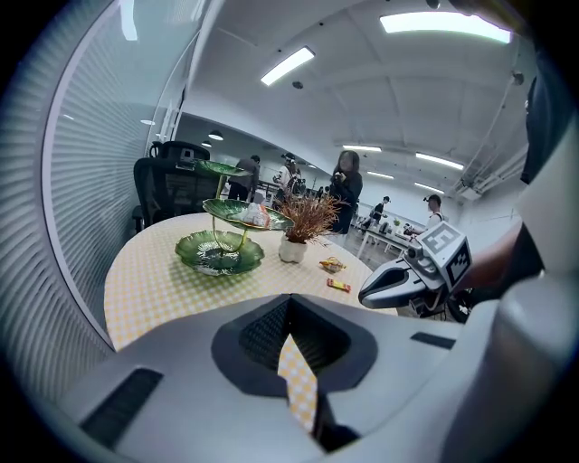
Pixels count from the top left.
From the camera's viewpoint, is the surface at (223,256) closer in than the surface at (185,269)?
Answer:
no
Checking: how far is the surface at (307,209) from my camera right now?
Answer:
40.4 centimeters
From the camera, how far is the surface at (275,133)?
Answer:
348.9 centimeters
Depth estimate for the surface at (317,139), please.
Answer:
431.0 centimeters
